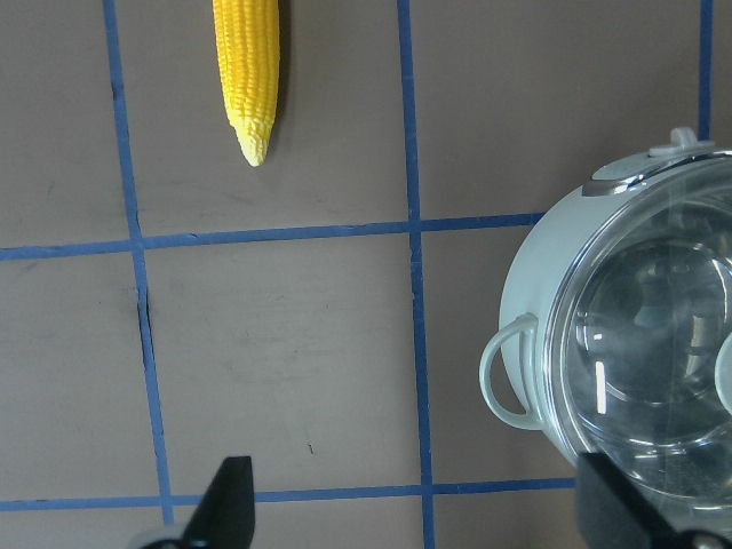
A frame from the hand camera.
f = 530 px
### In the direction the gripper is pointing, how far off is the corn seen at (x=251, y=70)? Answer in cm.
The approach depth from the fingertips to the corn seen at (x=251, y=70) is about 25.5 centimeters.

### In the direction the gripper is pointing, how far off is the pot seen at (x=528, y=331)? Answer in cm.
The approach depth from the fingertips to the pot seen at (x=528, y=331) is about 17.4 centimeters.

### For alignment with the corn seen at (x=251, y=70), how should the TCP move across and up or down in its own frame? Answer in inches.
Aligning the claw with the corn seen at (x=251, y=70) in the gripper's own frame takes 4.0 inches left and 7.3 inches up.

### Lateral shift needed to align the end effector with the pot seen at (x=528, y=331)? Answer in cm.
I need to move sideways to line up with the pot seen at (x=528, y=331), and the move is 8.8 centimeters right.

